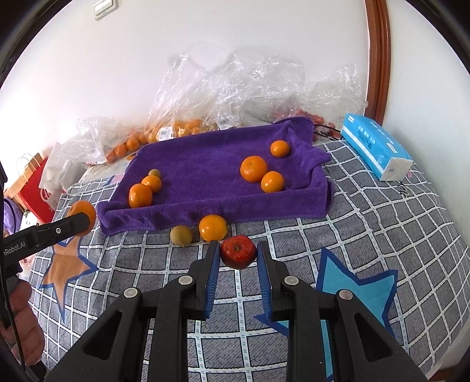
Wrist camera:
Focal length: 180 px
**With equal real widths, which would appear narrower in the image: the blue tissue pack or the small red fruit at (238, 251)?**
the blue tissue pack

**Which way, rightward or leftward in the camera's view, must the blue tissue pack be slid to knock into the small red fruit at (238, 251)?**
leftward

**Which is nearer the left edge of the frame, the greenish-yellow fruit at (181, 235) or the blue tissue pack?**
the greenish-yellow fruit

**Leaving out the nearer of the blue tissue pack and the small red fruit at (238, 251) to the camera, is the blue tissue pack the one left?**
yes

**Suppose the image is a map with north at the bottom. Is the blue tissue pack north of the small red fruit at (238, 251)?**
no

